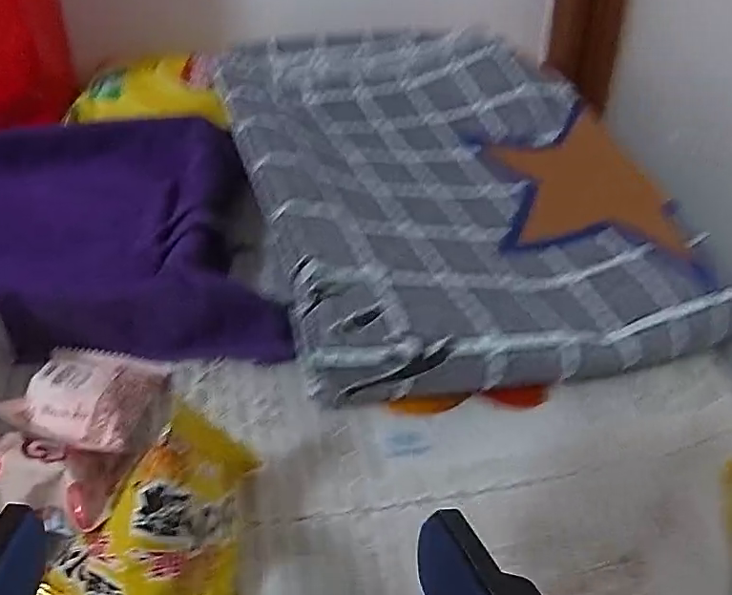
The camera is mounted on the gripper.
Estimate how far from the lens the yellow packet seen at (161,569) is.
roughly 13.6 centimetres
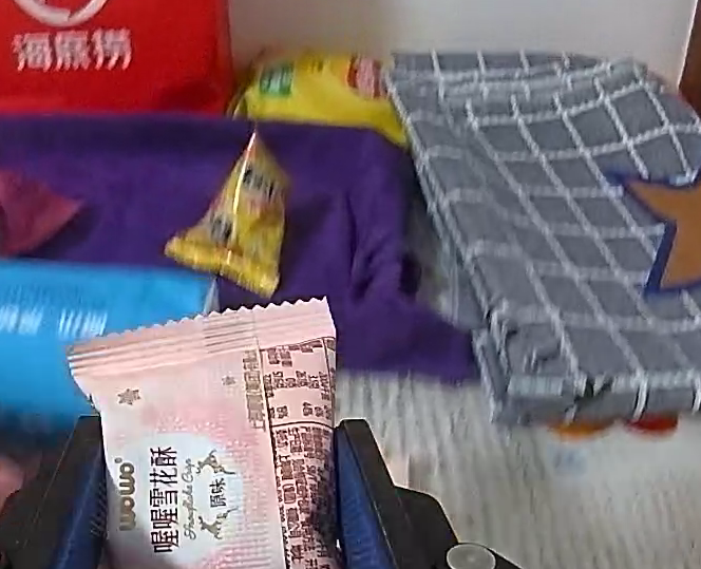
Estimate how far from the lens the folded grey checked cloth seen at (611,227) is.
roughly 40.6 centimetres
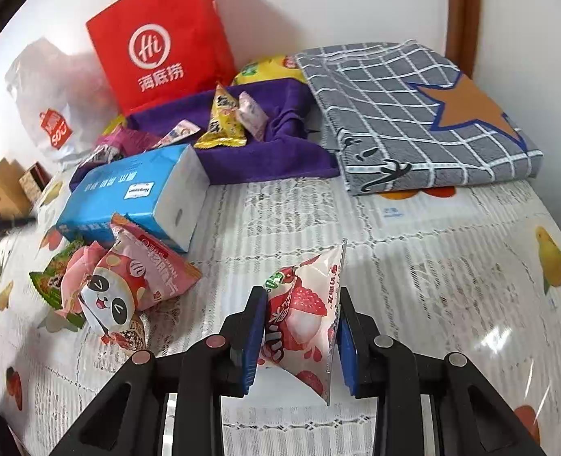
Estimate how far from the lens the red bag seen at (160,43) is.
roughly 28.9 centimetres
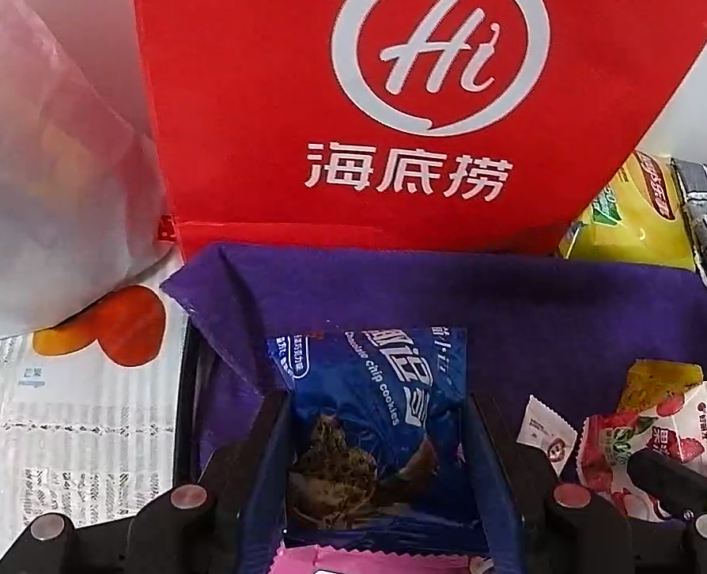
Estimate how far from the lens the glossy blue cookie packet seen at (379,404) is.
roughly 10.8 centimetres
